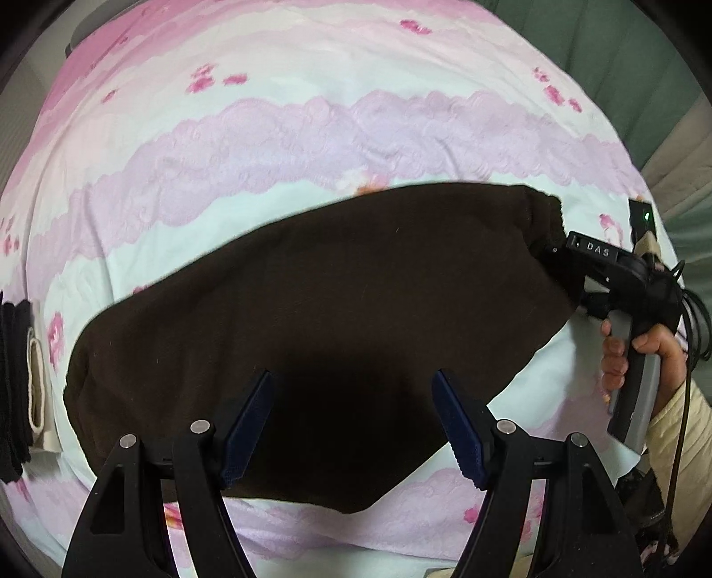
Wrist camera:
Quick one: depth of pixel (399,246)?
approximately 18.1 centimeters
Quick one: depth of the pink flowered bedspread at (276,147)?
approximately 23.3 centimeters
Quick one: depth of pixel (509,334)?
approximately 18.2 centimeters
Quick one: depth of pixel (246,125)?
approximately 22.7 centimeters
